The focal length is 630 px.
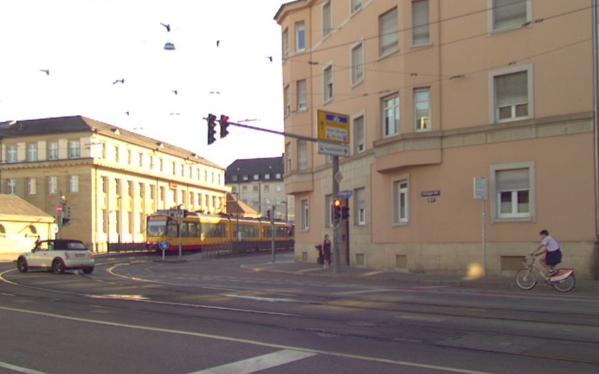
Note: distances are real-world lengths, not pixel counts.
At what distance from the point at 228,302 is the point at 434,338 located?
645 centimetres

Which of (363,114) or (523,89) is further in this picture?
(363,114)

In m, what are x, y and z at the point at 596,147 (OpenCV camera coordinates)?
(9.74, -1.23, 22.07)

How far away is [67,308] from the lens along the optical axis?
12.7 metres

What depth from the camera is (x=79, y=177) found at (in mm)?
68660

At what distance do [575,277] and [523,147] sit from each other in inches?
220

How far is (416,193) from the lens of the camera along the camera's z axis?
25.7 m

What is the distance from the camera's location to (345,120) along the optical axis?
88.8 feet

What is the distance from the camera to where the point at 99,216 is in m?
69.6

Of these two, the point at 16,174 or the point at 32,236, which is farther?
the point at 16,174

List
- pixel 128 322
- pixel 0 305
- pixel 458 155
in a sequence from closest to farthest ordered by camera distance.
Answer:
pixel 128 322 < pixel 0 305 < pixel 458 155

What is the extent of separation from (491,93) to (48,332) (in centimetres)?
1900

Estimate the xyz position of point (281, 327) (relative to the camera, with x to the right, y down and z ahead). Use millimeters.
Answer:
(-309, 2234, 10200)

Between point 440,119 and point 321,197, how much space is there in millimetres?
11268

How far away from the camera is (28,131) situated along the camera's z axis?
242 feet

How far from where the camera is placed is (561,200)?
2250 cm

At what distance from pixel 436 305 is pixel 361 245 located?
1603 centimetres

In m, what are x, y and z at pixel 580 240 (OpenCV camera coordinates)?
(9.31, 1.77, 22.03)

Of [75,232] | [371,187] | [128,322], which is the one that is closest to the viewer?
[128,322]

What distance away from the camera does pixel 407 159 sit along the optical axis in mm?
25451

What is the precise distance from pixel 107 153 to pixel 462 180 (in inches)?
2182

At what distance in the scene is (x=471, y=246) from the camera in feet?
79.3

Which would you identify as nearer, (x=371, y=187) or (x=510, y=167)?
(x=510, y=167)
